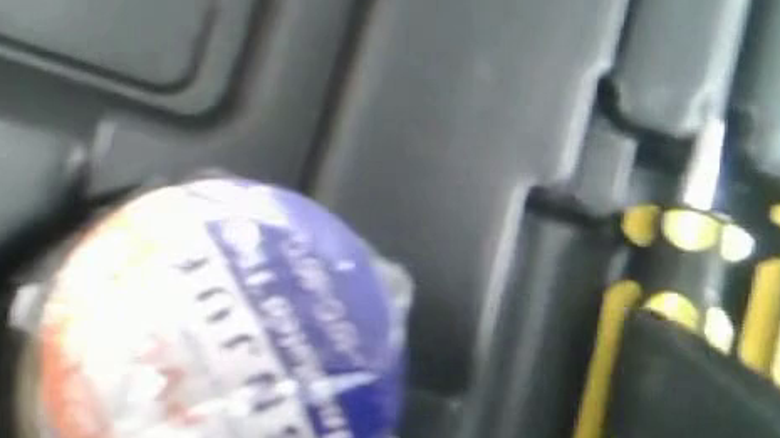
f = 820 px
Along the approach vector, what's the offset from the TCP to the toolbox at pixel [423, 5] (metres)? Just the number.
0.035
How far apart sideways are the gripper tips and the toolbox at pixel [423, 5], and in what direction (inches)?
0.7 right
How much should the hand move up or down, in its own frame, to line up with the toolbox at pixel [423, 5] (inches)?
1.9 up
